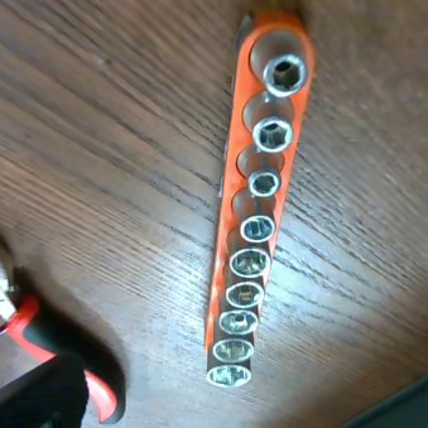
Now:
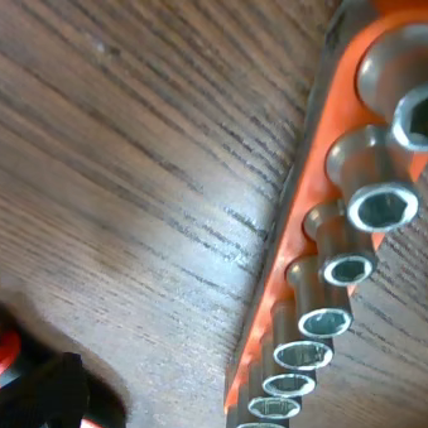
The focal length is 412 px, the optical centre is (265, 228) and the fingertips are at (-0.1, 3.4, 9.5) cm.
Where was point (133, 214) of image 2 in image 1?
[124, 178]
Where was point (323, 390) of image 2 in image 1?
[285, 334]
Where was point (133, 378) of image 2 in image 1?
[129, 336]
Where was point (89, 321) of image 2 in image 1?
[93, 280]
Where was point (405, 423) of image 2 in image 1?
[360, 364]
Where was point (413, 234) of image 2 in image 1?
[319, 177]
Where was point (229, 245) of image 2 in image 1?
[194, 199]
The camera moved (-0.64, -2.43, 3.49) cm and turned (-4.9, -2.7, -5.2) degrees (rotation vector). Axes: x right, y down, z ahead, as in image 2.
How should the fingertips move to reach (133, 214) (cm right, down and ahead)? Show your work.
Same point in image 1: (124, 178)
Lens distortion: small
Corrected for the turn = (124, 178) rotated by (4.9, 2.7, 5.2) degrees = (150, 131)
Parallax in y = 131 - 214 = -83 px
Pixels from centre = 131 - 228 = -97 px
Depth = (focal length × move down - pixels from centre × move ahead) / parallax = (412 × (-2.43) - (-97) × 3.49) / (-83) = (-1001.16 - (-338.53)) / (-83) = -662.63 / (-83) = 8.0 cm
Right of the camera = (x - centre x) × depth / focal length = (133 - 265) × 8.0 / 412 = -2.6 cm
Down from the camera = (y - centre y) × depth / focal length = (214 - 228) × 8.0 / 412 = -0.3 cm
Offset = (right, down, depth) - fingertips = (-2.6, -0.3, 8.0) - (-0.1, 3.4, 9.5) = (-2.5, -3.7, -1.5) cm
Between the fingers? no
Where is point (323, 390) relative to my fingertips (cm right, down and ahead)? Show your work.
Same point in image 1: (285, 334)
Lens distortion: small
Corrected for the turn = (285, 334) rotated by (4.9, 2.7, 5.2) degrees = (296, 300)
Parallax in y = 300 - 390 = -90 px
Pixels from centre = 300 - 228 = 72 px
Depth = (focal length × move down - pixels from centre × move ahead) / parallax = (412 × (-2.43) - 72 × 3.49) / (-90) = (-1001.16 - 251.28) / (-90) = -1252.44 / (-90) = 13.9 cm
Right of the camera = (x - centre x) × depth / focal length = (323 - 265) × 13.9 / 412 = 2.0 cm
Down from the camera = (y - centre y) × depth / focal length = (390 - 228) × 13.9 / 412 = 5.5 cm
Offset = (right, down, depth) - fingertips = (2.0, 5.5, 13.9) - (-0.1, 3.4, 9.5) = (2.1, 2.1, 4.4) cm
Between the fingers? no
